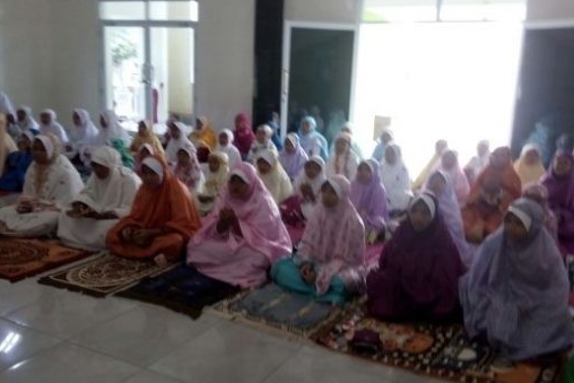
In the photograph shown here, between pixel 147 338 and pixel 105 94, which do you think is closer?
pixel 147 338

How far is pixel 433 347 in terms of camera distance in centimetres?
284

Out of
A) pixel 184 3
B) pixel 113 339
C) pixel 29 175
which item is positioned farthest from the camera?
pixel 184 3

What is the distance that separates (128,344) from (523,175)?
431cm

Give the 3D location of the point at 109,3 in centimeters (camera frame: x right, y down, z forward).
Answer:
(-296, -312, 942)

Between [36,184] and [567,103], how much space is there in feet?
17.3

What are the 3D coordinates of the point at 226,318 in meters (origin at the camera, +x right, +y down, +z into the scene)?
(-0.33, 0.69, 3.13)

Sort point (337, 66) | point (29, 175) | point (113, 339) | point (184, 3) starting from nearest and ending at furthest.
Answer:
point (113, 339) → point (29, 175) → point (337, 66) → point (184, 3)

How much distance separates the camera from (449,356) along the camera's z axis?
276 cm

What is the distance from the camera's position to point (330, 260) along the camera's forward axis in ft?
11.7

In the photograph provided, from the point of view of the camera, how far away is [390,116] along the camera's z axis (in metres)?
7.84

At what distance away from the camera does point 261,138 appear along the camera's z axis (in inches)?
261

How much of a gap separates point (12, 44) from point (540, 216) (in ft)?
29.5

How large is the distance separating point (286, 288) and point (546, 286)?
4.85 ft

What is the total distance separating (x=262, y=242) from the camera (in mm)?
3779

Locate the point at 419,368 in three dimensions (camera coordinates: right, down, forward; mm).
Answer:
(616, 822, 2638)

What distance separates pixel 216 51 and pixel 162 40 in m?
1.27

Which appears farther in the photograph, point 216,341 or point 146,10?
point 146,10

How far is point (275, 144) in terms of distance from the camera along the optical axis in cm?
742

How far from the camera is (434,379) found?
2.58 metres

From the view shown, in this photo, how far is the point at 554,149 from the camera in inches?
238

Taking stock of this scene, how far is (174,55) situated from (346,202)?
21.3 ft

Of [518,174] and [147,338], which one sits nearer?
[147,338]
